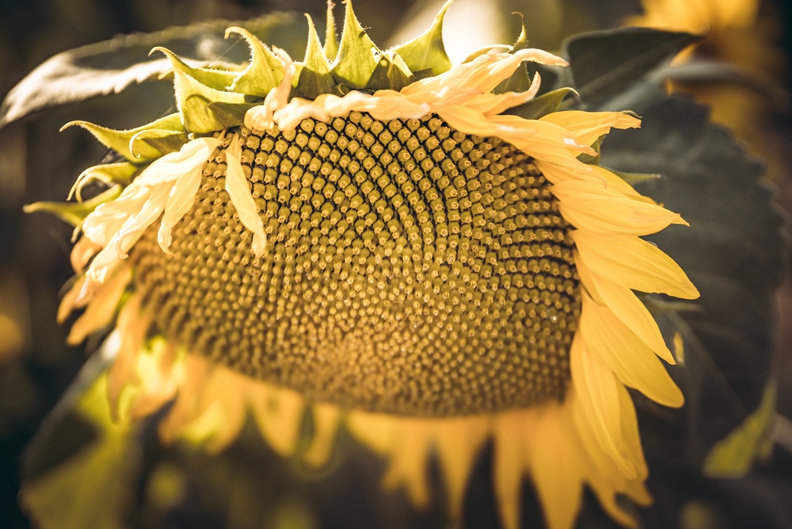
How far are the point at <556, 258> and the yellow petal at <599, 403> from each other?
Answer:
5.8 cm
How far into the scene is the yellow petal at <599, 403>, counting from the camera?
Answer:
33.6 cm
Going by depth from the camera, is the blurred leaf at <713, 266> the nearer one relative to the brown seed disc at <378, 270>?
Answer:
No
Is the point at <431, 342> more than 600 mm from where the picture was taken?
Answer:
No
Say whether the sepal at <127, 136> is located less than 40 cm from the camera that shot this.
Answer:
Yes
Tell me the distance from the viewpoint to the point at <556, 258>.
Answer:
33.0 cm
